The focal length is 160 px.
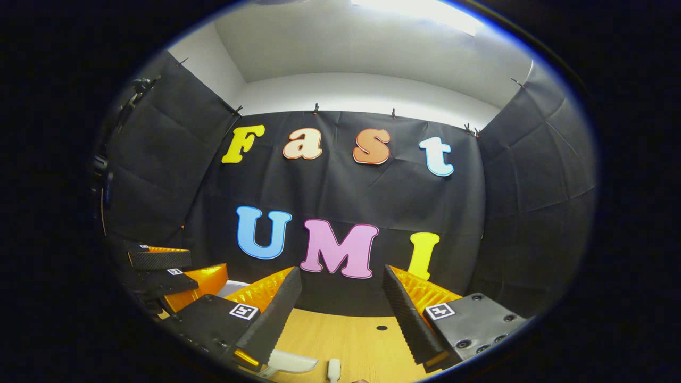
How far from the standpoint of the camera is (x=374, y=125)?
22.77 inches

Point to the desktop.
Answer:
(351, 340)

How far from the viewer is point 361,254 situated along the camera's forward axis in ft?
1.730

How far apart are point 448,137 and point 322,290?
0.923 meters

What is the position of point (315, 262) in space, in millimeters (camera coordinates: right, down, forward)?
(-89, 235, 535)

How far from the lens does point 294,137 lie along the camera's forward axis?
1.933ft

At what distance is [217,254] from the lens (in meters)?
0.560

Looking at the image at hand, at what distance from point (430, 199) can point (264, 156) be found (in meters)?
0.688

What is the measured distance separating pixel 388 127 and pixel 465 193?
1.497ft

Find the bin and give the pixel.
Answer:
[232,287]

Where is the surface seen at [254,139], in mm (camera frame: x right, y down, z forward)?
(-400, -343, 603)

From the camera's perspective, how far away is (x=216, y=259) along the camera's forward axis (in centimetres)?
55.7

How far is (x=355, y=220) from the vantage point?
1.774 ft

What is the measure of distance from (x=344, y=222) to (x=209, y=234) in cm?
67.4

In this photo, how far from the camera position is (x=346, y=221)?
543 mm

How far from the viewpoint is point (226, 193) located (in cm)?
58.5
